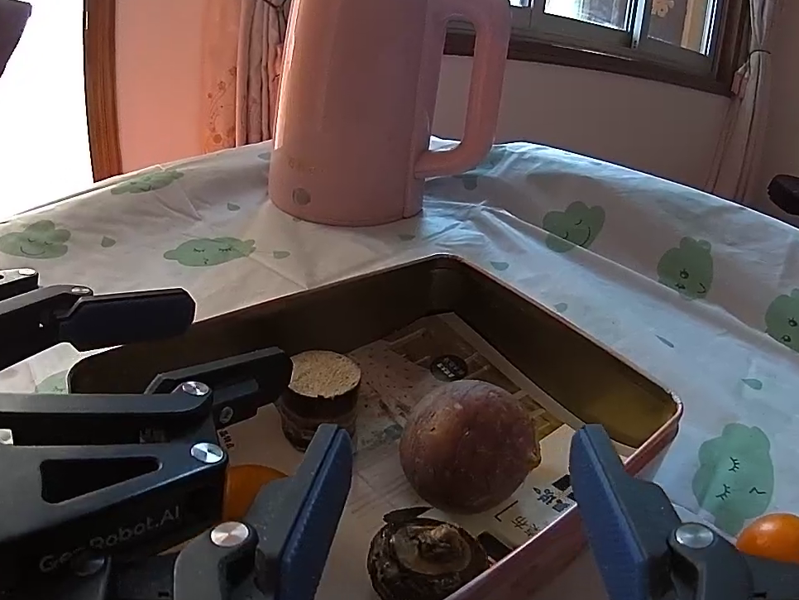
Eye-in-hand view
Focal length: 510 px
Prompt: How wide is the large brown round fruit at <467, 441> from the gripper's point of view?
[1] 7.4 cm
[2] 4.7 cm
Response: [2]

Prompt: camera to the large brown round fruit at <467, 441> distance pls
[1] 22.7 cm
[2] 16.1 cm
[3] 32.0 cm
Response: [2]

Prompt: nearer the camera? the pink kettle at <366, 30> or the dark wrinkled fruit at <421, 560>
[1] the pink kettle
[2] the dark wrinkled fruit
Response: [2]

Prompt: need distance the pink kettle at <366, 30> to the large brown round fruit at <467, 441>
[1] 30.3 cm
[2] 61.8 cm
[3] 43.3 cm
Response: [1]

